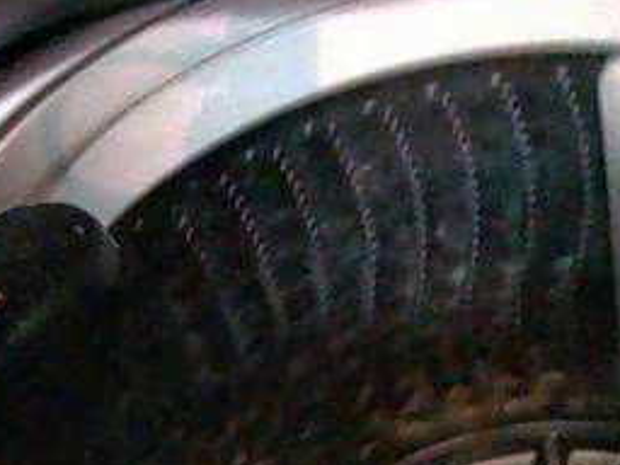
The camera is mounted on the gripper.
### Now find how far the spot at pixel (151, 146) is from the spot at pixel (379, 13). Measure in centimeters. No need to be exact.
about 12 cm

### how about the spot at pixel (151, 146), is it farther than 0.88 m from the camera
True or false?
false

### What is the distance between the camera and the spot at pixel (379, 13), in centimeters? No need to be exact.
about 44 cm

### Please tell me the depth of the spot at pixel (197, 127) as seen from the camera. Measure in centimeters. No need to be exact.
about 45 cm

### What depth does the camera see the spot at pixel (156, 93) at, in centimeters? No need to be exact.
about 45 cm

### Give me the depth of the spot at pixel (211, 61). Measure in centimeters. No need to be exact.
about 45 cm

